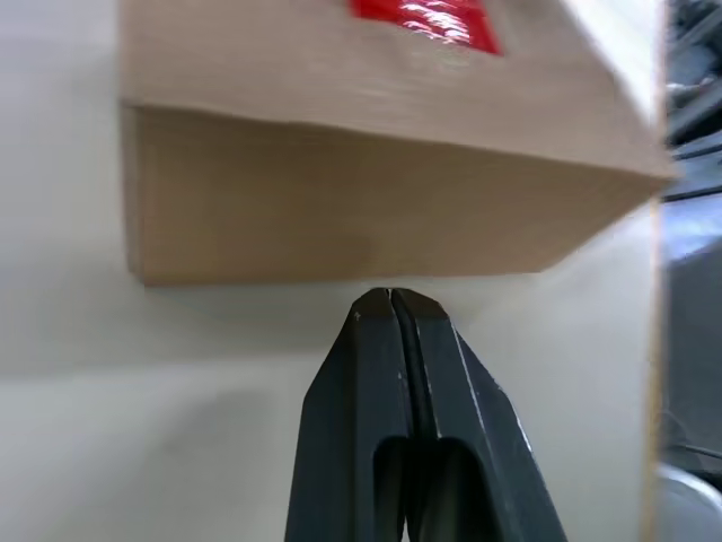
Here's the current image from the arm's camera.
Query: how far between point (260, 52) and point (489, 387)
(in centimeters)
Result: 6.9 centimetres
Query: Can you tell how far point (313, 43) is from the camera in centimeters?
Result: 8.7 centimetres
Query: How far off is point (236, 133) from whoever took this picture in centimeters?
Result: 7.4 centimetres
